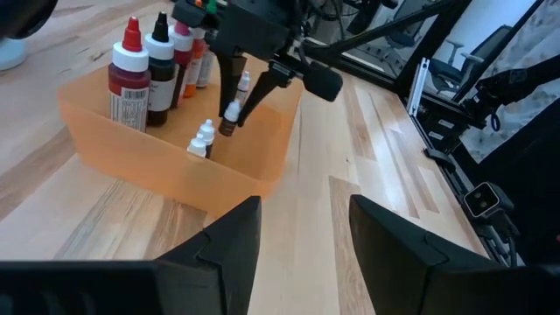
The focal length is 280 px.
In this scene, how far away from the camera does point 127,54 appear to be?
0.766 ft

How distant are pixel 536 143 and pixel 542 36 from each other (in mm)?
925

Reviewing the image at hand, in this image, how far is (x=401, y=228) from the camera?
0.075 metres

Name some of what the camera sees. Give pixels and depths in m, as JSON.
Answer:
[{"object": "orange tray", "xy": [166, 166], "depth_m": 0.236}]

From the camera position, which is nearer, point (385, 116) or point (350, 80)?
point (385, 116)

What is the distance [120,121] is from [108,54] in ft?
0.665

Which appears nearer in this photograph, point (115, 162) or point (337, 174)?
point (115, 162)

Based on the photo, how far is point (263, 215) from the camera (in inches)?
11.52

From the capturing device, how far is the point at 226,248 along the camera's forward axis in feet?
0.216

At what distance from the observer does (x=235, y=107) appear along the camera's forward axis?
1.050 feet

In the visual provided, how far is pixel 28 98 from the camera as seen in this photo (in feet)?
0.956

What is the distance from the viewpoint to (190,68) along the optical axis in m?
0.345

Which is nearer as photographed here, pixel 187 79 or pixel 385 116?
pixel 187 79

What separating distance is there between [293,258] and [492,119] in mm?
878

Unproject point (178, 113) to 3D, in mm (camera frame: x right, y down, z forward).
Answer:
(-133, -60, 363)

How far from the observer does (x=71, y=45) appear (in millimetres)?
387

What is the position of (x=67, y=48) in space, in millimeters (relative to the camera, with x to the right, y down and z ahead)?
(-290, -151, 380)

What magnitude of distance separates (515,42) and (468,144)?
949mm
